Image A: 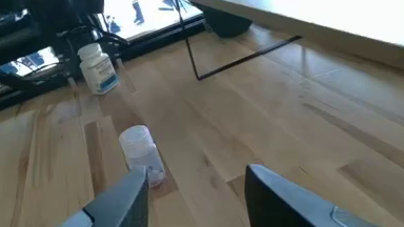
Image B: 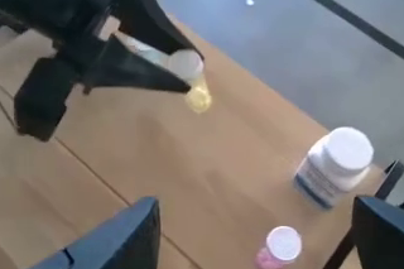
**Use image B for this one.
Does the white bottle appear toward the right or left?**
right

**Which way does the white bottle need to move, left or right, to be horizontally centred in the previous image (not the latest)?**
right

